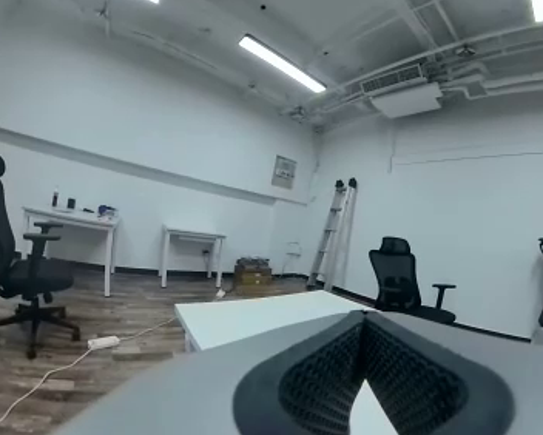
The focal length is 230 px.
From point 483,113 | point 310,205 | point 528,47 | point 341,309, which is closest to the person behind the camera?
point 341,309

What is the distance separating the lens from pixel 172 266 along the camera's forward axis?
347.3cm

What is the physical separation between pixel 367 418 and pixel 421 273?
2.720 meters

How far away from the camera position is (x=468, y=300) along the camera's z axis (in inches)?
73.09

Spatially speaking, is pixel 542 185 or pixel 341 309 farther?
pixel 542 185

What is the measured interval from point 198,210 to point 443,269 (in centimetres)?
341.5

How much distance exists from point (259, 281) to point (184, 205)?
1.584m

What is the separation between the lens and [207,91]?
11.230 feet

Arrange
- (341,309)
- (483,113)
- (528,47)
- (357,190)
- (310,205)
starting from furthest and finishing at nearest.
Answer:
1. (310,205)
2. (357,190)
3. (483,113)
4. (528,47)
5. (341,309)

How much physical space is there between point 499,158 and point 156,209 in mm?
4390

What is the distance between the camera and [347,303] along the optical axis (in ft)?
2.728

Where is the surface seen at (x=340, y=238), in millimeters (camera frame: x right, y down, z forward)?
(1006, 324, 3399)

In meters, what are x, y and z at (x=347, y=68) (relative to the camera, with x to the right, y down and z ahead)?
(0.964, -2.174, 2.878)

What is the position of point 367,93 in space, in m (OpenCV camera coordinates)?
(1.135, -1.611, 2.557)

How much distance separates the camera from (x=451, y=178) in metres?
2.189

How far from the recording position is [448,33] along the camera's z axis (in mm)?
1652

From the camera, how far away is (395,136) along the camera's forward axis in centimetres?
298.9

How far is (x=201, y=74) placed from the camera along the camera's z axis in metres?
3.339

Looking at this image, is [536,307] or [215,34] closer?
[536,307]

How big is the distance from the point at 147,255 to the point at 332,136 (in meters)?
3.620

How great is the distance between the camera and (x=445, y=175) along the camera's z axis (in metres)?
2.265

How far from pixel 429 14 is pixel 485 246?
8.780 feet

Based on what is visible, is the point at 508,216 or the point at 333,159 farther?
the point at 333,159
